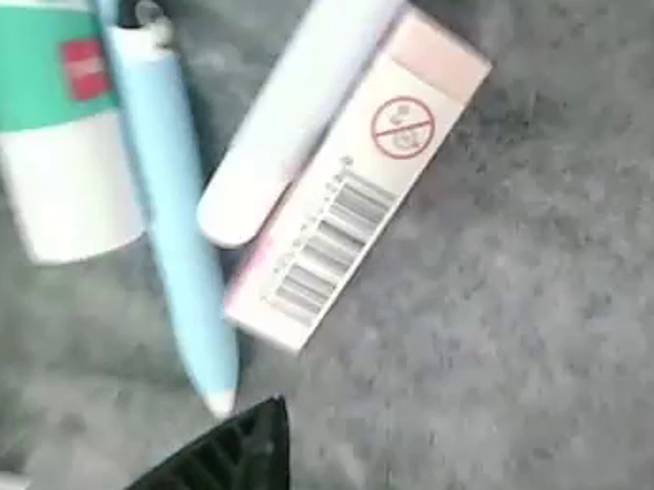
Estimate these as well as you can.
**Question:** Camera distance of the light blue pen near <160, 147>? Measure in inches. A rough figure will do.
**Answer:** The depth is 6 in.

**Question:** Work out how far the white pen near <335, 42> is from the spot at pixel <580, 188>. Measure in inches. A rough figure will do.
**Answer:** Straight line: 2 in.

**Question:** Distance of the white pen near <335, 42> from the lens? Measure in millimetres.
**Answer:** Maybe 139 mm.

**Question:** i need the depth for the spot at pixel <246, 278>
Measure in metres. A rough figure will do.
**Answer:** That's 0.15 m.

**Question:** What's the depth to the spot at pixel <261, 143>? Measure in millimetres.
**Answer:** Its depth is about 141 mm.

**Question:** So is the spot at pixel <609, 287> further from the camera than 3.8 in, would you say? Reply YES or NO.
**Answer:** YES

